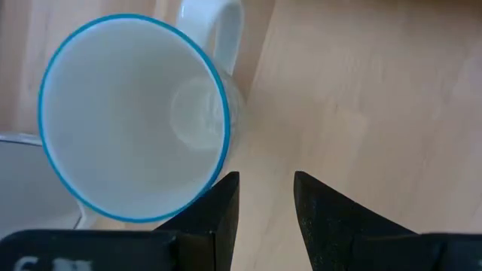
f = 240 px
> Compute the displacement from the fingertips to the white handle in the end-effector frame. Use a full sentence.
The end effector reaches the white handle with its fingertips after moving 27 millimetres left, 70 millimetres up and 22 millimetres forward.
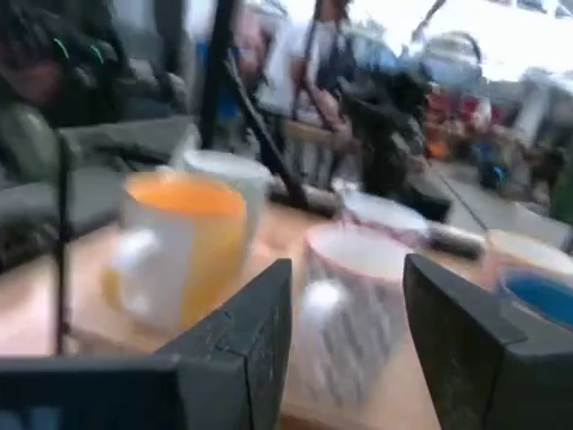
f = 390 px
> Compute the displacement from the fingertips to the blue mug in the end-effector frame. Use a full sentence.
The end effector reaches the blue mug with its fingertips after moving 180 millimetres right, 110 millimetres down and 150 millimetres forward.
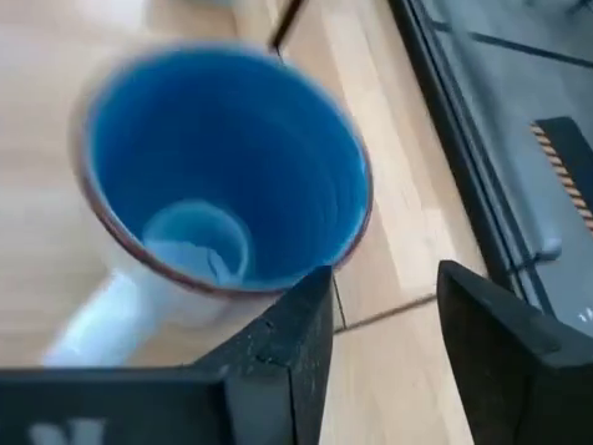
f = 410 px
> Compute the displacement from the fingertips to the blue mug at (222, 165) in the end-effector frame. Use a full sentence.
The end effector reaches the blue mug with its fingertips after moving 61 millimetres left, 17 millimetres up and 70 millimetres forward.
